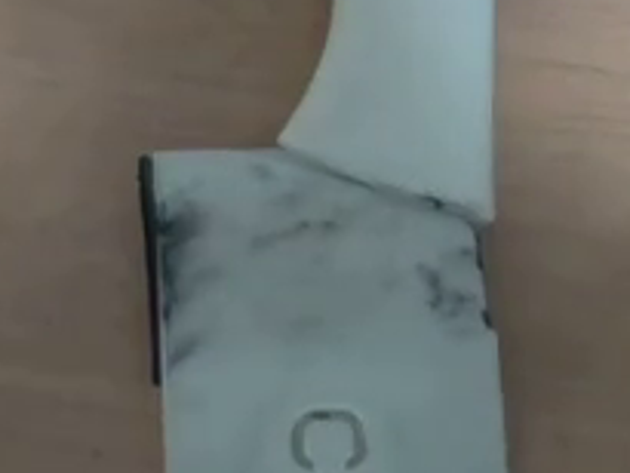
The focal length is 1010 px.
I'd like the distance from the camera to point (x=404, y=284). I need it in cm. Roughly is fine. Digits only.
14
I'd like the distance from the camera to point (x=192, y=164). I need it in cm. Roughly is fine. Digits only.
14
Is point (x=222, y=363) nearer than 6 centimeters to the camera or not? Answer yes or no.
No.
